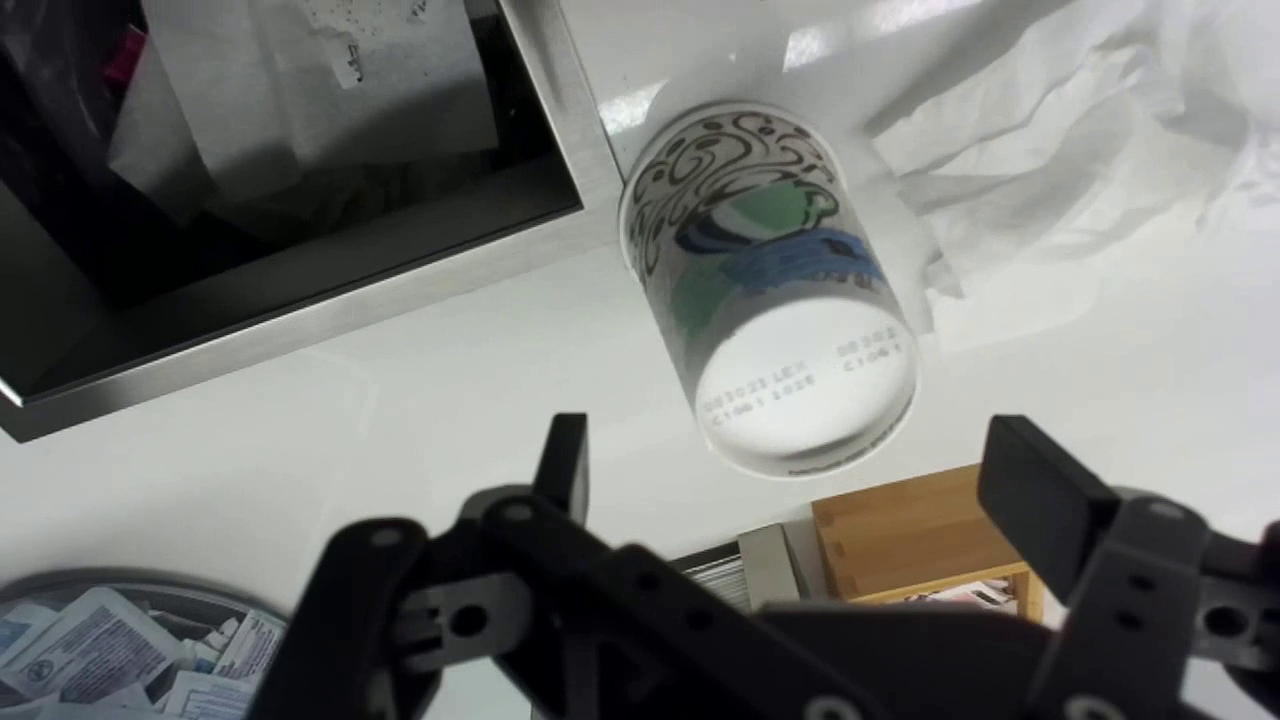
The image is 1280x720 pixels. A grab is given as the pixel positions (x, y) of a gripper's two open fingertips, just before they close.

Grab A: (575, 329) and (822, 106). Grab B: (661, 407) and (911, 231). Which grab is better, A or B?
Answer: B

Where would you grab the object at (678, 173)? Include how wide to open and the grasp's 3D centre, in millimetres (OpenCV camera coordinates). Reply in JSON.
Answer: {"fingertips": [[637, 359], [916, 254]], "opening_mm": 85, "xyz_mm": [37, -16, 214]}

